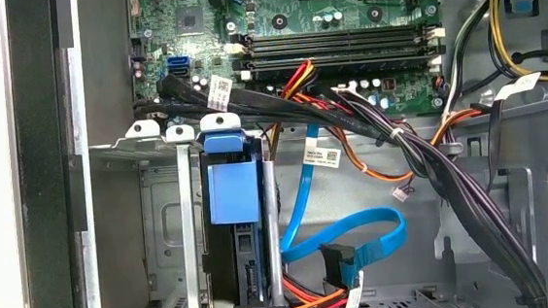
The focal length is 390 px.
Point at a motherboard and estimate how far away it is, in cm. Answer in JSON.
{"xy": [238, 11], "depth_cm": 30.5}
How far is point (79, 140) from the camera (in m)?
0.159
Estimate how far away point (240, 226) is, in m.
0.172
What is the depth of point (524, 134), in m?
0.214
